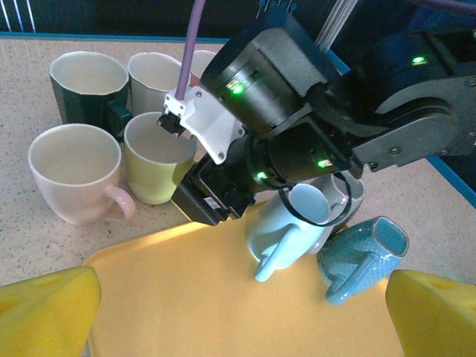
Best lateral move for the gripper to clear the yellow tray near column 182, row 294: right.
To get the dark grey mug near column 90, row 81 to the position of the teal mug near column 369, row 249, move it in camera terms 0.340 m right, 0.205 m down and 0.022 m back.
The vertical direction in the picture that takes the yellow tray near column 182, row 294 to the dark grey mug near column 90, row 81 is up.
